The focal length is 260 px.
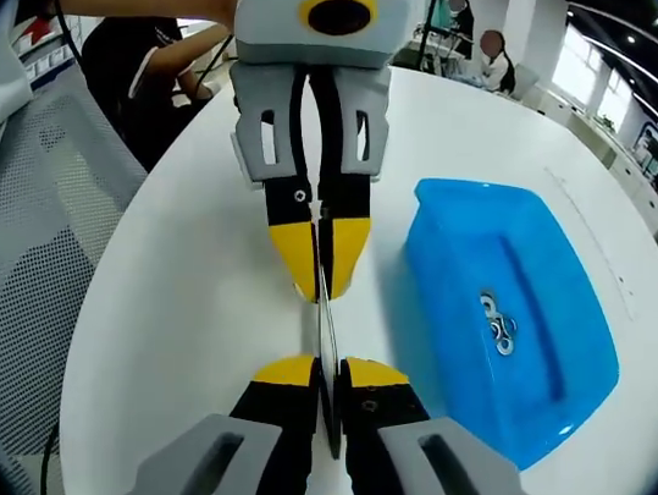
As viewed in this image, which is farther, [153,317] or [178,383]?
[153,317]

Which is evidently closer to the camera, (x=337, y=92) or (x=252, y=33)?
(x=252, y=33)

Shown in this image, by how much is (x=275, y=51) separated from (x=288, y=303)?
0.14m

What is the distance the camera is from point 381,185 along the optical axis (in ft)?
0.74

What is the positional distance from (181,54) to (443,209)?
68.6cm

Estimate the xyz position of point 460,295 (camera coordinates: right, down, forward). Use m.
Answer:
(0.064, 0.023, 0.112)

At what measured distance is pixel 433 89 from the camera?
47.7cm

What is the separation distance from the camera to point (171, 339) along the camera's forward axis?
0.13 meters

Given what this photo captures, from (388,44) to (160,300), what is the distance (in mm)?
193

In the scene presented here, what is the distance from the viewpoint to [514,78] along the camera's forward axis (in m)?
1.34

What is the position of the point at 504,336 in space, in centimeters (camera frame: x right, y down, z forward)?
(11.7, 6.1, 13.7)

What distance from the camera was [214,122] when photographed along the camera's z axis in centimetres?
29.6

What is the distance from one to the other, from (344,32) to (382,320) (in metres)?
0.15

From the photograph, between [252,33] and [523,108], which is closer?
[252,33]

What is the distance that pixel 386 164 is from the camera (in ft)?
0.82

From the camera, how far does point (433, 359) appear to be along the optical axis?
0.13 meters

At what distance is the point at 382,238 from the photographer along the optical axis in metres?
0.19
